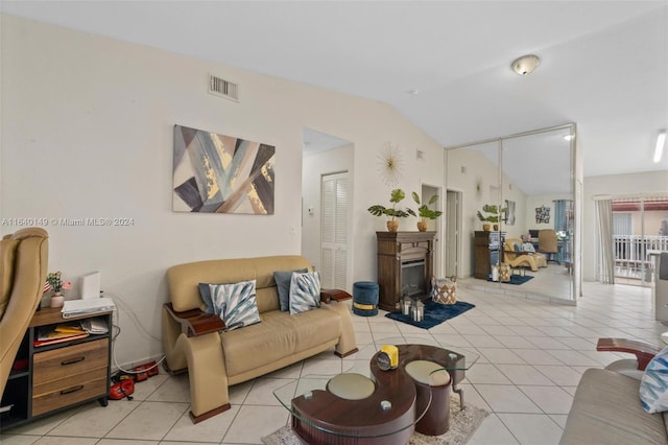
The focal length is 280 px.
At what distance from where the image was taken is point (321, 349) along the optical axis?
2539 mm

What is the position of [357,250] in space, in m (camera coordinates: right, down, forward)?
(0.36, 0.42, 4.28)

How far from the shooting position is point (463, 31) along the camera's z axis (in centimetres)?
269

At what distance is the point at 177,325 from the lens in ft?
7.95

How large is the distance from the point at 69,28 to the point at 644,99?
6157 mm

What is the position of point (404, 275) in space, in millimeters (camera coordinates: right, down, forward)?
(1092, 817, 4332)

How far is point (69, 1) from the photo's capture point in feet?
6.47

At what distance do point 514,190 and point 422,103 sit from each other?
2.31 m

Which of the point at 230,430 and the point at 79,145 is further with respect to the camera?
the point at 79,145

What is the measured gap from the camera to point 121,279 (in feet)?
7.71

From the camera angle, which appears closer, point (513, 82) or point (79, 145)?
point (79, 145)

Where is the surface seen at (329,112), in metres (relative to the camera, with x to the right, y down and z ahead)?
(-0.06, -1.52, 3.87)

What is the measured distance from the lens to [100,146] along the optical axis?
7.41ft

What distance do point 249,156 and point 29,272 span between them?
2.10m

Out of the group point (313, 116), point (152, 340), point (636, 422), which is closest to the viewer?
point (636, 422)

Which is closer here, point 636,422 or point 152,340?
point 636,422

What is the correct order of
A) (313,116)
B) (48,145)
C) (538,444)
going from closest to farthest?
(538,444), (48,145), (313,116)

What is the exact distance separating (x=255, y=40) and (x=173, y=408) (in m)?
3.08

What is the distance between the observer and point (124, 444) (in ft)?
5.21

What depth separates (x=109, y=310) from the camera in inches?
77.0

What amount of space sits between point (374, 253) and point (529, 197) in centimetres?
294

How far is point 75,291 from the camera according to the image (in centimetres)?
217

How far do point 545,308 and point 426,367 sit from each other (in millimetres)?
3627
